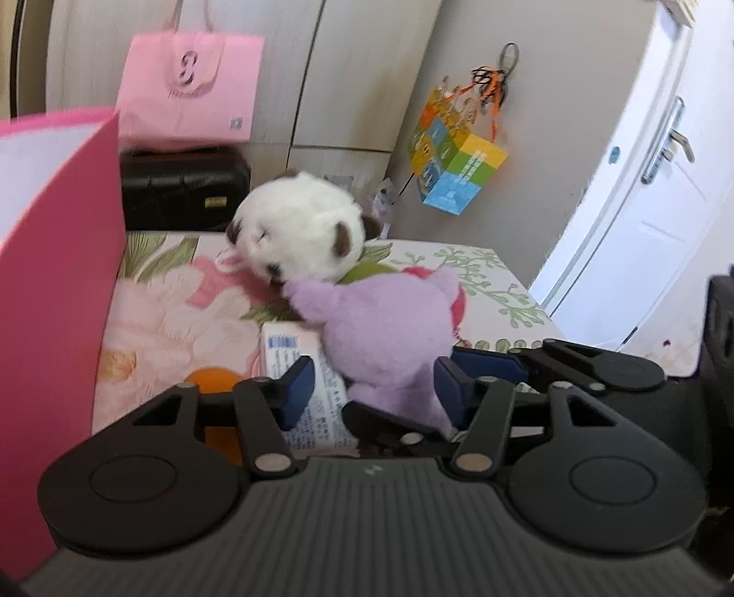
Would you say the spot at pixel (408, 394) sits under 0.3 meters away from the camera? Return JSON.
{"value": true}

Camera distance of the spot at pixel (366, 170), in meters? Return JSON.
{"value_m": 1.062}

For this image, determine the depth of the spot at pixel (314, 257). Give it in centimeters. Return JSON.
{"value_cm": 17.5}

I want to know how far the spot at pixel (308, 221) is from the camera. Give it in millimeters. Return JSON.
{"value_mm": 173}

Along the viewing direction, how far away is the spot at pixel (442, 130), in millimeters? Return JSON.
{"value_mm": 693}

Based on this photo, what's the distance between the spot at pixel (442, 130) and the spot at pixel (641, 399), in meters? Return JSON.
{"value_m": 0.701}

